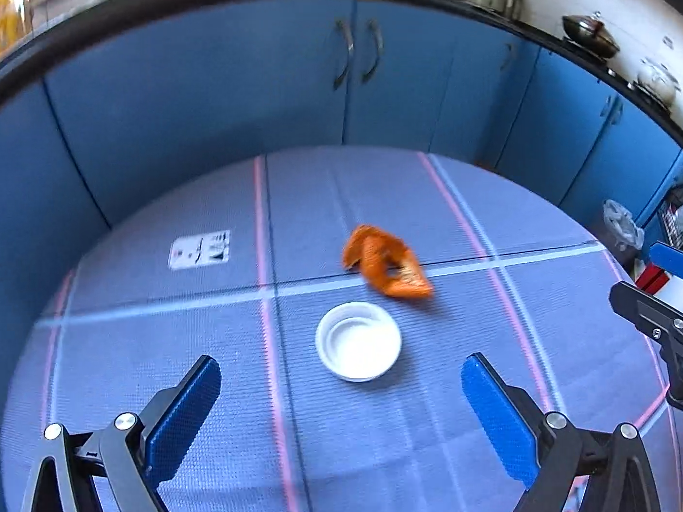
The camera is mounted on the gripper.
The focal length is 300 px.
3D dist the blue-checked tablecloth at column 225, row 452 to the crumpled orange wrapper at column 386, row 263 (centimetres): 13
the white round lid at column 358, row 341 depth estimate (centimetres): 15
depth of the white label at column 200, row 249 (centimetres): 18
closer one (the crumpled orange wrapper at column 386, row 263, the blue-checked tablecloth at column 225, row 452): blue-checked tablecloth
